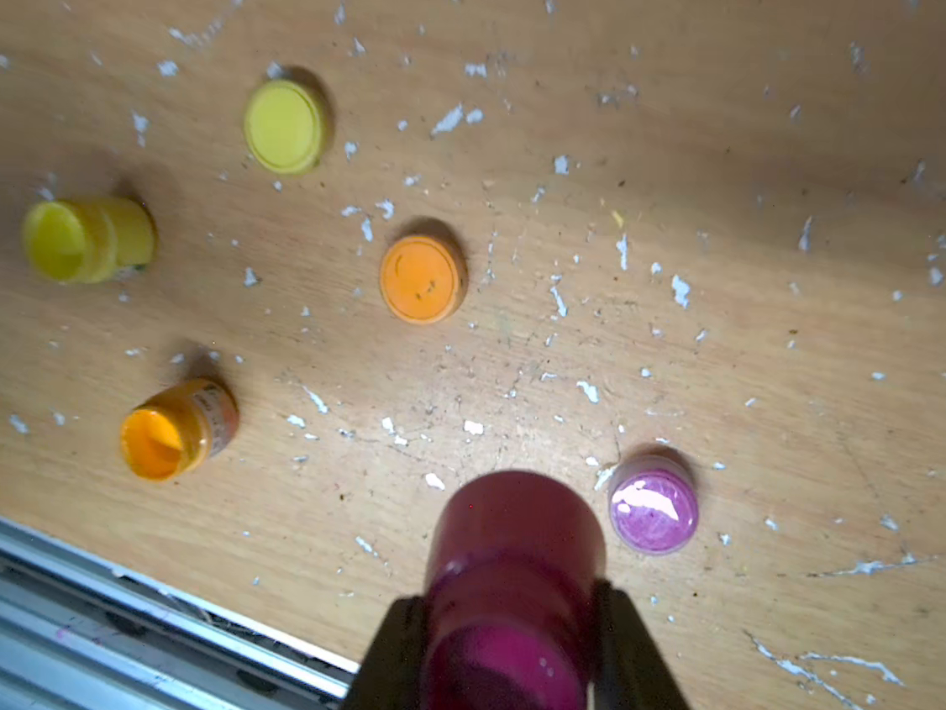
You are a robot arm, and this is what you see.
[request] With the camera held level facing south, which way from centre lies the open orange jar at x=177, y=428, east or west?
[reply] east
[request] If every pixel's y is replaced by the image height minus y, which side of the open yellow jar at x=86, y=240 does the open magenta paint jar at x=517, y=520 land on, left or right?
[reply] right
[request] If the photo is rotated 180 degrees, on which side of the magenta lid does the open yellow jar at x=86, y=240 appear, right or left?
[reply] right
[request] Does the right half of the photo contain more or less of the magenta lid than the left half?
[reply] more
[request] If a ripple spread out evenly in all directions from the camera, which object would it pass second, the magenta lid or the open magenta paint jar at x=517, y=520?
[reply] the magenta lid
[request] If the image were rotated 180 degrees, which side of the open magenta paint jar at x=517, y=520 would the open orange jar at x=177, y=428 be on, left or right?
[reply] right
